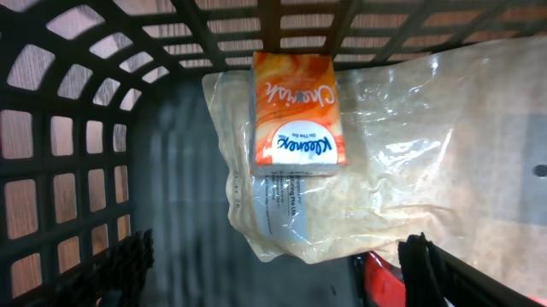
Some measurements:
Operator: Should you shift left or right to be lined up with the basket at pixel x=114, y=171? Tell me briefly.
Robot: Pretty sure it's left.
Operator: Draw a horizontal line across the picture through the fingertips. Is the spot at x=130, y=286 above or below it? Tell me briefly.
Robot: The spot at x=130, y=286 appears below the fingertips in the picture.
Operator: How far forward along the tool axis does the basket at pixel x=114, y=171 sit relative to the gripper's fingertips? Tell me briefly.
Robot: Looks like 9 centimeters.
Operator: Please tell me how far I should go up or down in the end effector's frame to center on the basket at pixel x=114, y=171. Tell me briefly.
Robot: It's 2 centimeters down in the gripper's frame.
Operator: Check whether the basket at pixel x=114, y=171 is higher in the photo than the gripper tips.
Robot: Yes.
